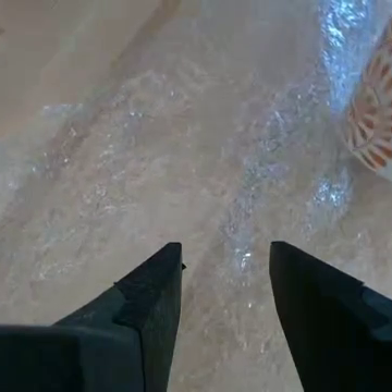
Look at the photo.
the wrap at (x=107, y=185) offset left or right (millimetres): 54 left
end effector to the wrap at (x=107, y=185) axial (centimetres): 9.4
